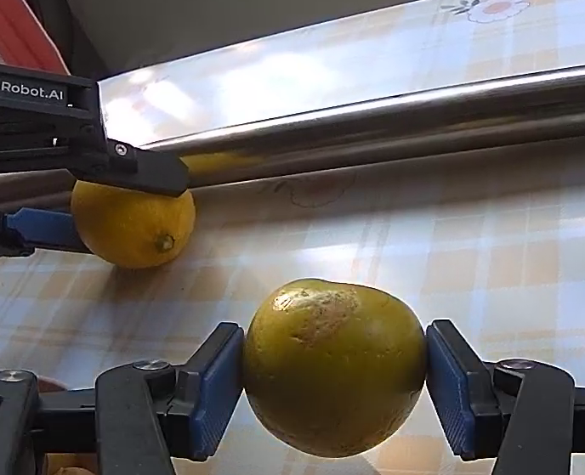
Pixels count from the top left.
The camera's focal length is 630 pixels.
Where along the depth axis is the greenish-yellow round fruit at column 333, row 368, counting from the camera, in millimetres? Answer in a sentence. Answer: The range from the camera to the greenish-yellow round fruit at column 333, row 368 is 125 mm.
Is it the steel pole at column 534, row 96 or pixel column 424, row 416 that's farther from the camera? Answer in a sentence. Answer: Of the steel pole at column 534, row 96 and pixel column 424, row 416, the one farther from the camera is the steel pole at column 534, row 96.
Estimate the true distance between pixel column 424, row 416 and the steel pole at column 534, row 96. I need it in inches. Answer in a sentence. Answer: Pixel column 424, row 416 and the steel pole at column 534, row 96 are 5.1 in apart.
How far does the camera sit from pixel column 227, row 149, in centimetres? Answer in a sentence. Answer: The estimated depth of pixel column 227, row 149 from the camera is 30.2 cm.
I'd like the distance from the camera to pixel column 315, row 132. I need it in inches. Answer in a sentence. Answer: Seen from the camera, pixel column 315, row 132 lies at a depth of 11.0 in.
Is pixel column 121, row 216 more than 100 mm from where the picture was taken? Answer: yep
